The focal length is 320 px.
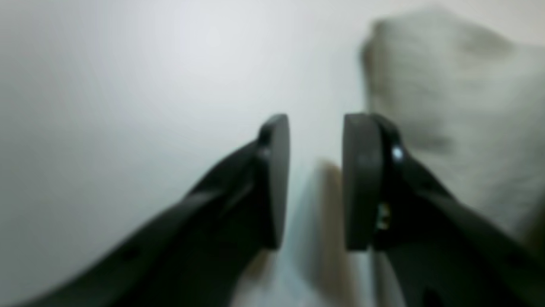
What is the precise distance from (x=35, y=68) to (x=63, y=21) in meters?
0.019

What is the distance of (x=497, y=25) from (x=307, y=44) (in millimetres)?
109

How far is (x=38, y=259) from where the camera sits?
118mm

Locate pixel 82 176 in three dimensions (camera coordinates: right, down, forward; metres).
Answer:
(-0.065, 0.008, 0.123)

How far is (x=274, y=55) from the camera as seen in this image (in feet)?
0.452

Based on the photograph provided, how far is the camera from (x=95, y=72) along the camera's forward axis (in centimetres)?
12.7

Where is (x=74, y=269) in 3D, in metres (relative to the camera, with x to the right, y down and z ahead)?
(-0.066, 0.039, 0.119)

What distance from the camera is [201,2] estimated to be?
0.446ft

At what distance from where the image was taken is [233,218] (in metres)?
0.083

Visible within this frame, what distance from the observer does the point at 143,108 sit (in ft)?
0.420

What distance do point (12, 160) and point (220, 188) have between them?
0.083 m

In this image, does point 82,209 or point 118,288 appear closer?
point 118,288

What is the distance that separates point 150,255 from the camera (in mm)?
62

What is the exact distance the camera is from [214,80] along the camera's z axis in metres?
0.133

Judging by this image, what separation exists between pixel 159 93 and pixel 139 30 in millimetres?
25

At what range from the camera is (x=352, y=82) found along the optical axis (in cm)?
14.1

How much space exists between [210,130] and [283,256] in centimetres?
5.8

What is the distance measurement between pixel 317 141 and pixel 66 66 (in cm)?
9.6

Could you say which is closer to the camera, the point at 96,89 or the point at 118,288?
the point at 118,288

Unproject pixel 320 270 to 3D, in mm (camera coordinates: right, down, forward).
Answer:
(20, 48, 129)

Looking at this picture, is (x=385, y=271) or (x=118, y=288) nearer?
(x=118, y=288)
